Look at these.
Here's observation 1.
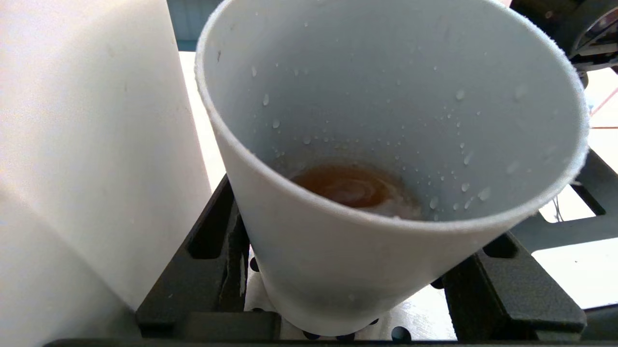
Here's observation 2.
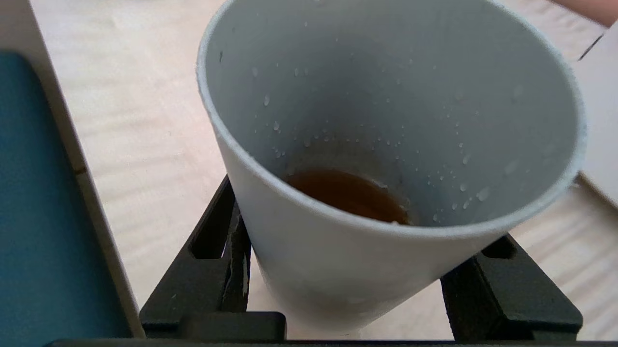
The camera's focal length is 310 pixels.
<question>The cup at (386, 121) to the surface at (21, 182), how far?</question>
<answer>63.3 cm</answer>
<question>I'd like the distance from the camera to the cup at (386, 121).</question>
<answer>10.7 cm</answer>
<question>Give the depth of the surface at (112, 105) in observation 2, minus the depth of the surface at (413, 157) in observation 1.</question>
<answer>10.6 cm</answer>
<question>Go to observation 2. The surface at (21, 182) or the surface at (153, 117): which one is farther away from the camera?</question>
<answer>the surface at (21, 182)</answer>
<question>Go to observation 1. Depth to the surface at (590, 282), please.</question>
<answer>25.2 cm</answer>
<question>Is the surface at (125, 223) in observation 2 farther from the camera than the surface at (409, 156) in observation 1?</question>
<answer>yes</answer>
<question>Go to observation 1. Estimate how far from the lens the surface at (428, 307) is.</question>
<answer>19.3 cm</answer>
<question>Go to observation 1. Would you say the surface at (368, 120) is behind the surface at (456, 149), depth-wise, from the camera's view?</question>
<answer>yes</answer>
